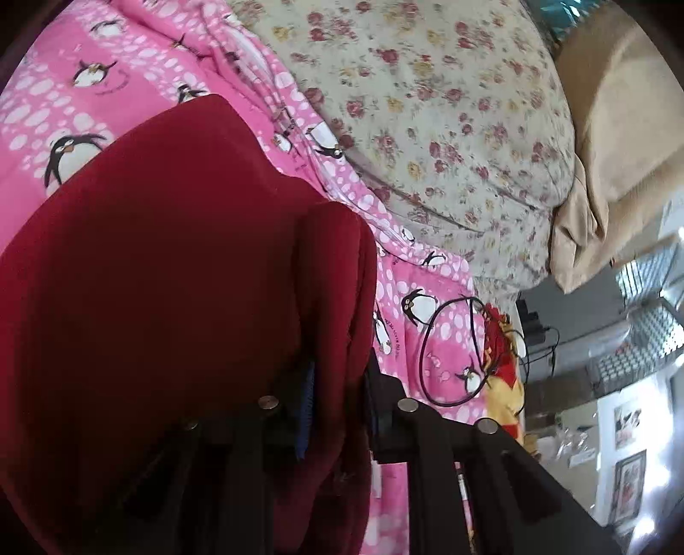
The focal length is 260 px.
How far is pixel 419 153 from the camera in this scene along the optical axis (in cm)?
32.2

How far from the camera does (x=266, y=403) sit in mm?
79

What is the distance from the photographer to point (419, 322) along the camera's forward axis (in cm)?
32.0

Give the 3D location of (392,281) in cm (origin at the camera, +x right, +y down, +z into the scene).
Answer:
(6.3, -0.6, 32.8)

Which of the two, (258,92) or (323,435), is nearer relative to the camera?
(323,435)

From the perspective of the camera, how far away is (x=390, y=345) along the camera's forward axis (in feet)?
0.875

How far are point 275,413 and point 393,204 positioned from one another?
0.316 m

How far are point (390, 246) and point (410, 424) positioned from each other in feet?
0.955

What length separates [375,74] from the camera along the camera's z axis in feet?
0.831

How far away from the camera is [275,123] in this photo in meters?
0.237

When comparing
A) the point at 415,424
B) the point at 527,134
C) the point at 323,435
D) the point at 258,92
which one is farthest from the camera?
the point at 527,134

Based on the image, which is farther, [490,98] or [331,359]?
[490,98]

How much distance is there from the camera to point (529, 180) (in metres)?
0.387

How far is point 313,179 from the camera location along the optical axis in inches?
11.00

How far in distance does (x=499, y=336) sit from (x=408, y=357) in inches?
9.43

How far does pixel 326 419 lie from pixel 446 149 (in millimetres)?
395

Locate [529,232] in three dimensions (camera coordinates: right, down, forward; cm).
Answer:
(40.9, -11.7, 46.1)
